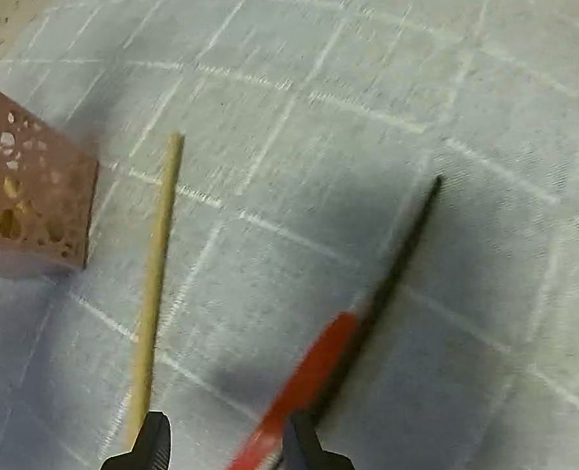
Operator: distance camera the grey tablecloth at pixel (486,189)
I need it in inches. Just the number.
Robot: 6.3
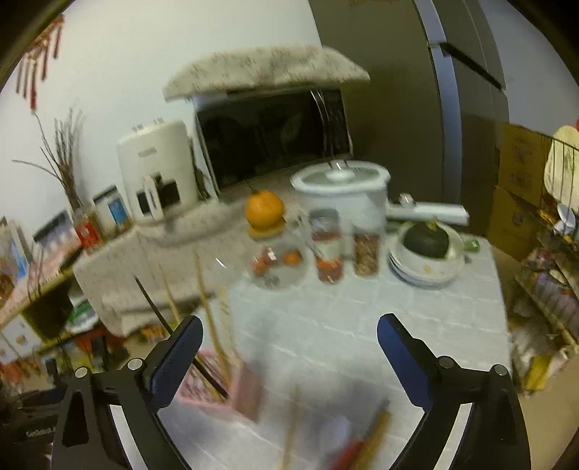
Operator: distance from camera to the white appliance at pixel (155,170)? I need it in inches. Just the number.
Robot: 19.7
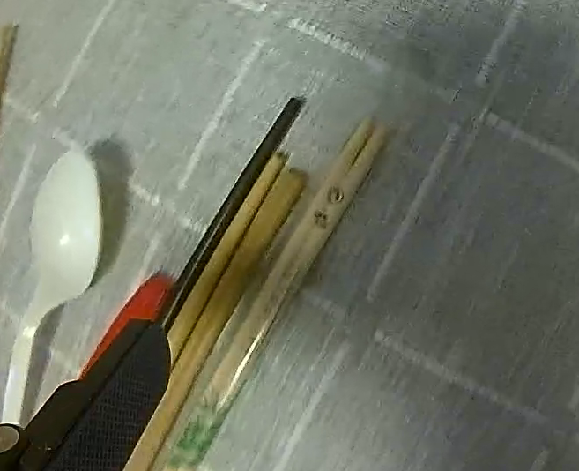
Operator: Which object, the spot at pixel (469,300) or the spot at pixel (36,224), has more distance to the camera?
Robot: spot at pixel (36,224)
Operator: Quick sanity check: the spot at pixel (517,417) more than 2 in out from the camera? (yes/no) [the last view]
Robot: yes
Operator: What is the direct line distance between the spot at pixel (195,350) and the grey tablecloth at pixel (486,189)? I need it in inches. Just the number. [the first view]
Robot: 5.8
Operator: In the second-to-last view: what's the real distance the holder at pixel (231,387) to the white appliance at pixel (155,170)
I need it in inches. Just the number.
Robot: 22.4
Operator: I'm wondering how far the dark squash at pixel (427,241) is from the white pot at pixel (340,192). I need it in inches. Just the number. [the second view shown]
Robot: 7.5
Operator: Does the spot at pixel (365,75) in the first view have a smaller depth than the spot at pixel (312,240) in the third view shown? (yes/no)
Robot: no
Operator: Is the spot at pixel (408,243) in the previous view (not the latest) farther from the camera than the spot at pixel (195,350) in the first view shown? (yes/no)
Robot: yes
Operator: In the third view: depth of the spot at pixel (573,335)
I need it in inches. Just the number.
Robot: 5.6
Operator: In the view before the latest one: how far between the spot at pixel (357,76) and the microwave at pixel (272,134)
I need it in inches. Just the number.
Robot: 13.1
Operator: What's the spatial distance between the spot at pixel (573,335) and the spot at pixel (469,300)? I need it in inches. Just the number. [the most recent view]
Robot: 1.3
